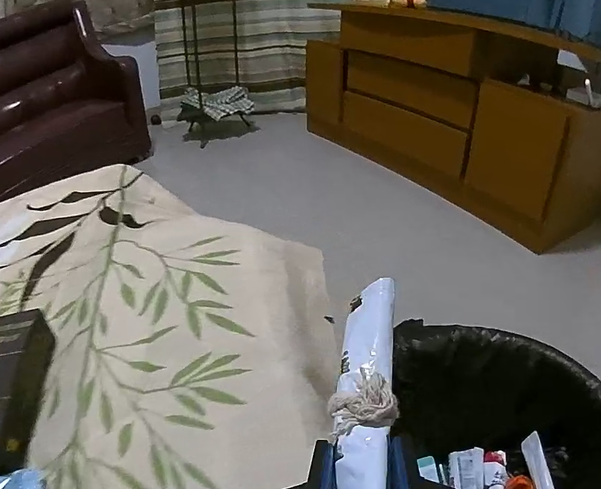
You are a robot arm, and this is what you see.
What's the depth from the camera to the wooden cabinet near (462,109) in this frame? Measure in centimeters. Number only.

132.5

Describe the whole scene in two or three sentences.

A gripper holds a long white wrapper tied with string, next to a black-lined container with small items in it. On the left is a surface covered with a cream cloth printed with leaves. A dark reddish-brown sofa, a striped curtain and a wooden cabinet stand around a pale grey floor in the background.

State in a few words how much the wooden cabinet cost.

Can't tell from the photo.

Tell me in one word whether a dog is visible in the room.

No

